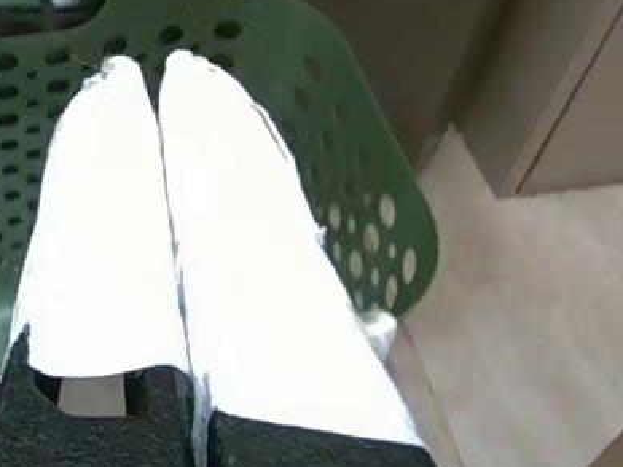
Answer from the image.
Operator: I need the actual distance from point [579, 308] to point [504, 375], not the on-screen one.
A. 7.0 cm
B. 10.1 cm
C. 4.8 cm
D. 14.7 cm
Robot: B.
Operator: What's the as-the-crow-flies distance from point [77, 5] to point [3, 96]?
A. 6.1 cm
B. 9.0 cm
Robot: B.
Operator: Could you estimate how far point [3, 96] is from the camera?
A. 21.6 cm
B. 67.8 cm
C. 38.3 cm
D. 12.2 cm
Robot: B.
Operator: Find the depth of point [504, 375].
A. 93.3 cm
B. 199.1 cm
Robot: A.
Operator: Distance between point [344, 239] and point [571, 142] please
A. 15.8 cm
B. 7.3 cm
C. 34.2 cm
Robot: C.
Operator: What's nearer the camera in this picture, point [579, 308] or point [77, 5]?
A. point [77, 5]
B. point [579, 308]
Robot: A.
